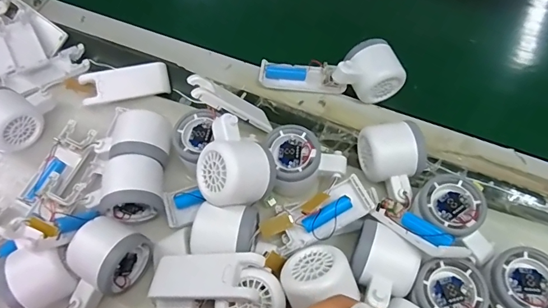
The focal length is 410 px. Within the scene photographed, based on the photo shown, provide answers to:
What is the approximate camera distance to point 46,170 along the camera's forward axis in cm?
44.0

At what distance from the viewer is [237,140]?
1.244 feet

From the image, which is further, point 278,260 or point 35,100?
point 35,100

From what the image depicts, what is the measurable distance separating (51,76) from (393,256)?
46.3 cm

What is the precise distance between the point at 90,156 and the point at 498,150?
456mm

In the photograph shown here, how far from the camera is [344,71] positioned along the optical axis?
0.45 metres

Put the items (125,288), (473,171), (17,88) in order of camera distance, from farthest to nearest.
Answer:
(17,88) > (473,171) > (125,288)

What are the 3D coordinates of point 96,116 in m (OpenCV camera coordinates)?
(-0.222, -0.046, 0.511)

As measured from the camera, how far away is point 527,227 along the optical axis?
1.351 feet

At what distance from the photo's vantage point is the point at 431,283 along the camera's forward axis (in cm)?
34.7

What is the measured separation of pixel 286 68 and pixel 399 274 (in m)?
0.28

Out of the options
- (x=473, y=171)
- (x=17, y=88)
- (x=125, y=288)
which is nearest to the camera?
(x=125, y=288)

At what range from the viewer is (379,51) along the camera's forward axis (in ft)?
1.51

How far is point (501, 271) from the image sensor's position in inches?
13.57

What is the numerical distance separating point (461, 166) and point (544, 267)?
0.431ft

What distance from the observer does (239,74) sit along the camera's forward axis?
51.4cm

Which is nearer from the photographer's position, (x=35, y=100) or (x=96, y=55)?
(x=35, y=100)

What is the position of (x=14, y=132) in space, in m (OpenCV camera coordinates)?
(-0.283, -0.024, 0.447)

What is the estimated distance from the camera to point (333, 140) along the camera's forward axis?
1.542ft

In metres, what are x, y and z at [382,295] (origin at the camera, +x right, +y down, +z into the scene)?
(0.089, 0.116, 0.334)

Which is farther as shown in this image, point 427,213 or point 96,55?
point 96,55

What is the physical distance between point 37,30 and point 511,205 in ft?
1.99

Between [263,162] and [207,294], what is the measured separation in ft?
0.40
